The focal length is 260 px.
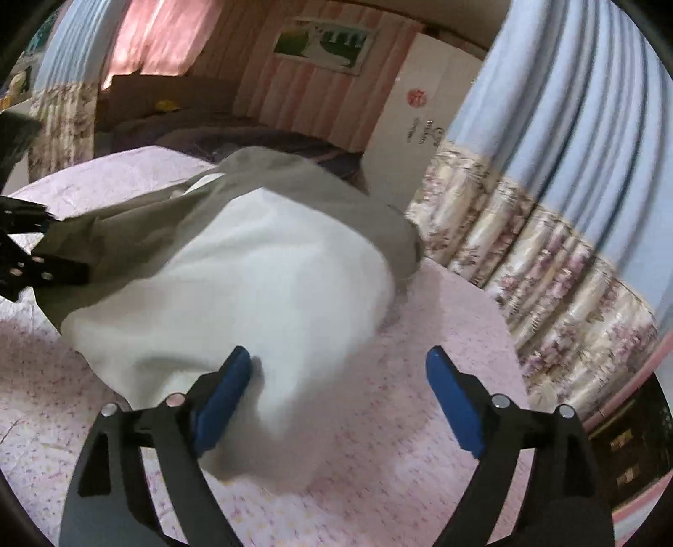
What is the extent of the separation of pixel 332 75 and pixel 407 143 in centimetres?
141.5

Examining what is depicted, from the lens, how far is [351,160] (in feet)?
7.948

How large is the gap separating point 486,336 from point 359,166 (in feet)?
7.577

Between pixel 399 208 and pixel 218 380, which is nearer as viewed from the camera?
pixel 218 380

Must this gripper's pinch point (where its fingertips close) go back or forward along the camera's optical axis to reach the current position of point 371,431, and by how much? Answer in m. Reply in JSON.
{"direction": "forward", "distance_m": 0.067}

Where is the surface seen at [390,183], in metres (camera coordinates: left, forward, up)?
(-0.539, 2.483, 0.946)

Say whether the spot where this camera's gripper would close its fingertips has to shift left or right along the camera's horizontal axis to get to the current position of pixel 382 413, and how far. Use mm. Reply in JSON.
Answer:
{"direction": "right", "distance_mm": 40}

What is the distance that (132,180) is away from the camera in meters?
0.387

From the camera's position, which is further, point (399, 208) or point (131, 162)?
point (399, 208)

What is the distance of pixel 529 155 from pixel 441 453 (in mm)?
521

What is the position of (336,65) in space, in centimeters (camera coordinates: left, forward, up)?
(1.3, 239.5, 259.2)

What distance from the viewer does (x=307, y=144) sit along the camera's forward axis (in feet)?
7.713

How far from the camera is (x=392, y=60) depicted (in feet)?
7.223

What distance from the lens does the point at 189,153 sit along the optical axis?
4.384 feet

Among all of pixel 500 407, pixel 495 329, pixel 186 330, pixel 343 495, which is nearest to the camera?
pixel 500 407

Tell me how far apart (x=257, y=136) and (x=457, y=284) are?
84.87 inches

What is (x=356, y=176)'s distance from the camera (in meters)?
2.432

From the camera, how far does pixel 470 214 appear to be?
456 mm

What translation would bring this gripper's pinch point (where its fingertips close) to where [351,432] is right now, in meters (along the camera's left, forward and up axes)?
(-0.010, 0.061, -0.095)

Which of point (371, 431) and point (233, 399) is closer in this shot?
point (233, 399)

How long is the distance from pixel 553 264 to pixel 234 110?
4024mm

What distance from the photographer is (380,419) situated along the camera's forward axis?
20.9 centimetres

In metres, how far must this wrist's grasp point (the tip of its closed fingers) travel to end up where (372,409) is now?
0.126

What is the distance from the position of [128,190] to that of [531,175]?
0.781 meters

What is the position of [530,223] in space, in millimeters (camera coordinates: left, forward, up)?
(-420, 441, 116)

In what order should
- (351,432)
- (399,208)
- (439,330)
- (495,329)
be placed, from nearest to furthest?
1. (351,432)
2. (439,330)
3. (495,329)
4. (399,208)

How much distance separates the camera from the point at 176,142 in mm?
1341
